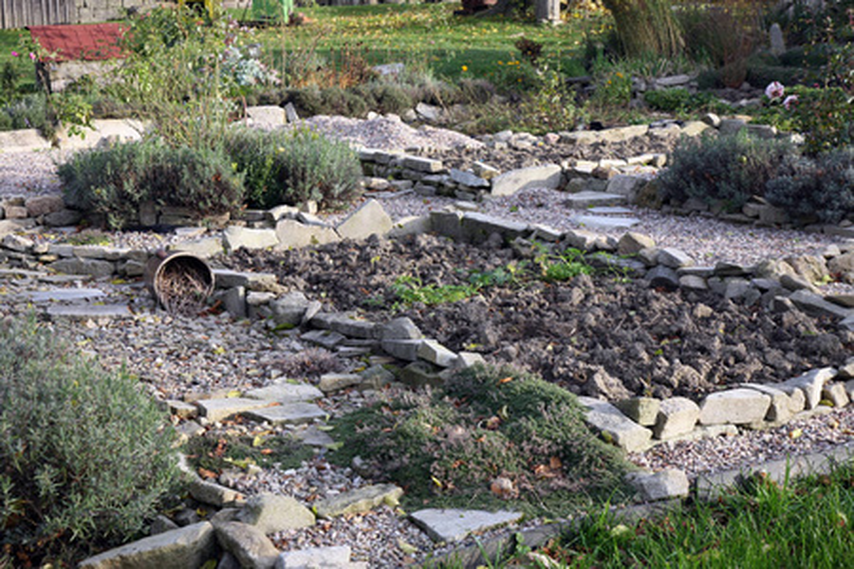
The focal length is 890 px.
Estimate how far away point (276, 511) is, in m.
2.947
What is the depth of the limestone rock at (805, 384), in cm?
402.0
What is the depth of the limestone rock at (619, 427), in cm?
354.9
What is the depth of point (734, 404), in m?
3.805
